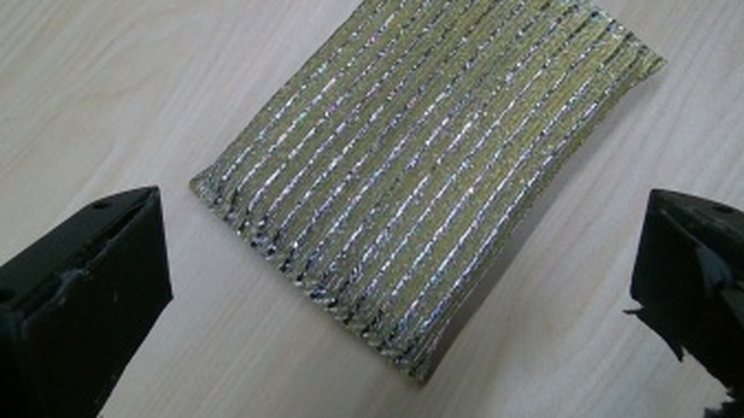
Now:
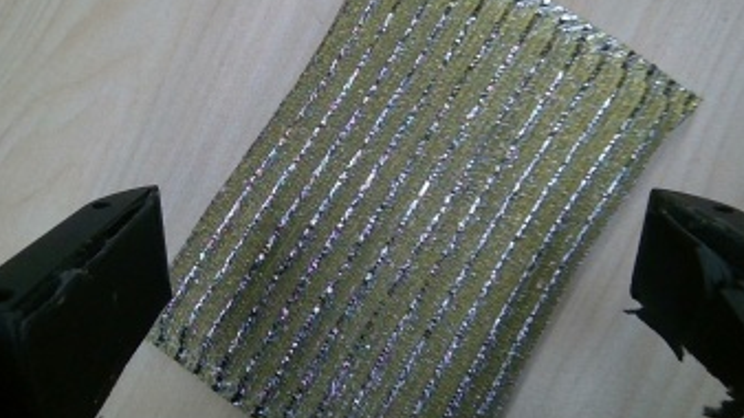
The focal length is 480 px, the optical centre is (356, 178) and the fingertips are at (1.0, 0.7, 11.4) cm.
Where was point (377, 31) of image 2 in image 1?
out of view
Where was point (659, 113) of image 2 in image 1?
[630, 62]
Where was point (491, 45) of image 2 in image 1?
out of view
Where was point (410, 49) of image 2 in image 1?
out of view
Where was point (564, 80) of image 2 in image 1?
[557, 28]
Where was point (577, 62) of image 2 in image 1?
[569, 17]
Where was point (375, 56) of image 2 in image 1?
[413, 1]
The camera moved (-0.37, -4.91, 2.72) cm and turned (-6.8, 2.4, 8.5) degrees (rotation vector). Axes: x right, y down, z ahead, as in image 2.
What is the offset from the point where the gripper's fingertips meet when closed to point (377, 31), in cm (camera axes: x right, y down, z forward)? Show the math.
In image 1: out of view, so can't triangulate
Depth ≈ 13.3 cm
Right of the camera = (x − centre x) × depth / focal length = (377 − 356) × 13.3 / 480 = 0.6 cm
Down from the camera = (y − centre y) × depth / focal length = (31 − 178) × 13.3 / 480 = -4.1 cm
Offset = (right, down, depth) − fingertips = (0.6, -4.1, 13.3) − (1.0, 0.7, 11.4) = (-0.4, -4.8, 1.9) cm
If I closed now, would that point be between the fingertips? no
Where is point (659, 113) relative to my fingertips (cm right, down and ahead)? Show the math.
In image 1: (630, 62)
Lens distortion: small
Corrected for the turn = (630, 62) rotated by (6.8, -2.4, -8.5) degrees = (590, -36)
Parallax in y = -36 − 113 = -149 px
Pixels from centre = -36 − 178 = -214 px
Depth = (focal length × move down − pixels from centre × move ahead) / parallax = (480 × (-4.91) − (-214) × 2.72) / (-149) = (-2356.8 − (-582.08)) / (-149) = -1774.72 / (-149) = 11.9 cm
Right of the camera = (x − centre x) × depth / focal length = (659 − 356) × 11.9 / 480 = 7.5 cm
Down from the camera = (y − centre y) × depth / focal length = (113 − 178) × 11.9 / 480 = -1.6 cm
Offset = (right, down, depth) − fingertips = (7.5, -1.6, 11.9) − (1.0, 0.7, 11.4) = (6.5, -2.3, 0.5) cm
If I closed now, would that point be between the fingertips? no
